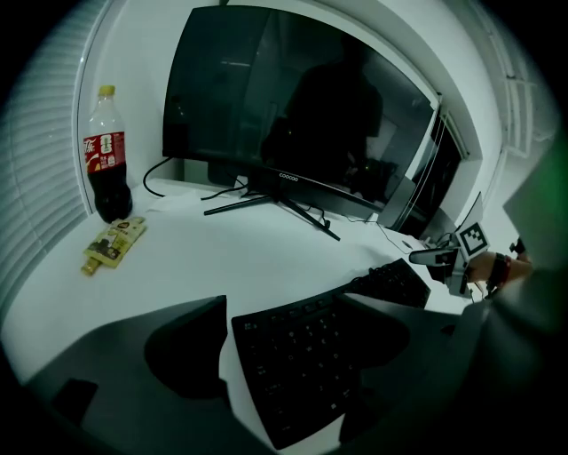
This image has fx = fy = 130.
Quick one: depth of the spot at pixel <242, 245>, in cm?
23.2
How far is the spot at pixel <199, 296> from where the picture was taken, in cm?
13.8
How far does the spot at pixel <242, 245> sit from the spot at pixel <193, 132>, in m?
0.264
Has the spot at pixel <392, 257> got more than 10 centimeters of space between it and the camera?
Yes.
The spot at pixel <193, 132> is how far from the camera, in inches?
8.6
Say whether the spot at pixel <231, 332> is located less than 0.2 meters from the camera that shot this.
Yes.
